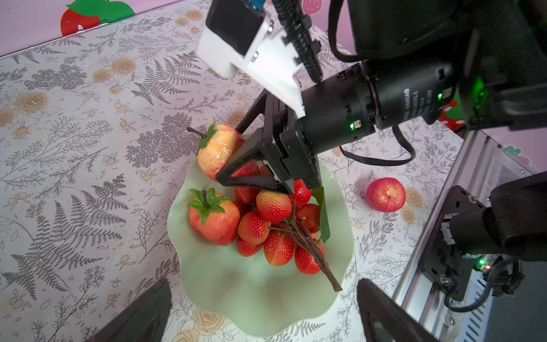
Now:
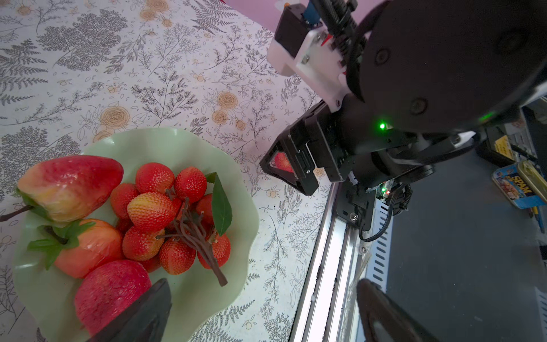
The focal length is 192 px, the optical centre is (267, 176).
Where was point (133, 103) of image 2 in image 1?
hidden
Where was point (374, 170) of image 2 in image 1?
[482, 236]
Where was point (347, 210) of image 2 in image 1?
[437, 269]
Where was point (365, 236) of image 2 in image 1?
[454, 305]
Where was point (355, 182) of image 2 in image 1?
[451, 242]
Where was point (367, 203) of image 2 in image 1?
[463, 270]
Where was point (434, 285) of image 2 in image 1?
out of view
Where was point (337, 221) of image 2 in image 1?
[422, 276]
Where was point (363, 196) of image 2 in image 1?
[459, 260]
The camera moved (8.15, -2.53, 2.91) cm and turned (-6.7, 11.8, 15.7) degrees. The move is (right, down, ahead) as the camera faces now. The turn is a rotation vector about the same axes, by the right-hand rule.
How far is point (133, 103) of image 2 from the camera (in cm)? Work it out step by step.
In image 1: hidden, so can't triangulate
Depth ≈ 31.2 cm
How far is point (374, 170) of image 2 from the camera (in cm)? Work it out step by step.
In image 1: (482, 236)
Lens distortion: small
Without the rotation = (482, 236) rotated by (6.7, -11.8, -15.7) degrees = (411, 160)
Shift in x = 411 − 374 = 37 px
Pixels from centre = 411 − 267 = 144 px
Depth = (focal length × move right − pixels from centre × move ahead) / shift = (192 × 8.15 − 144 × 2.91) / 37 = (1564.8 − 419.04) / 37 = 1145.76 / 37 = 31.0 cm
